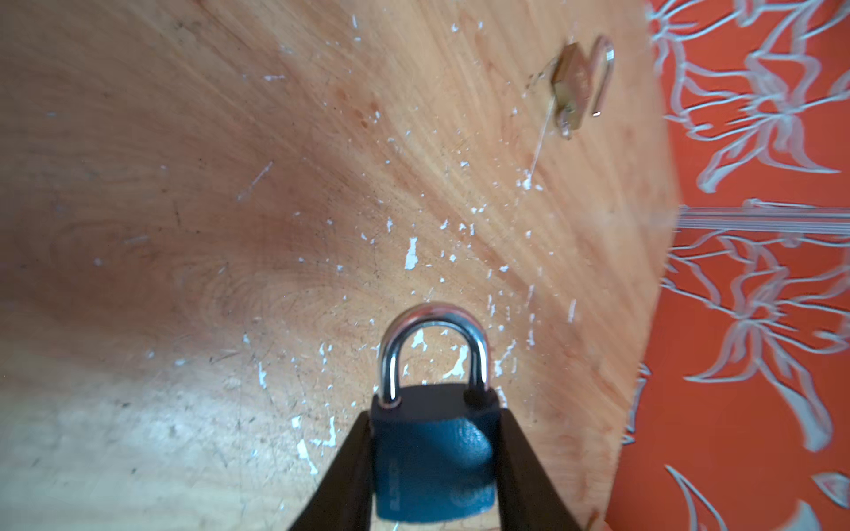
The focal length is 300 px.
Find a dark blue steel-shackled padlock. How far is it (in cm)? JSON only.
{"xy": [435, 425], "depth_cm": 7.9}
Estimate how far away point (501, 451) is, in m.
0.080
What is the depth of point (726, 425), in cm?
54.7
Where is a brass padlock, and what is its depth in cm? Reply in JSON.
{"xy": [573, 72], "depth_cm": 27.5}
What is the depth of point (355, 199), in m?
0.163
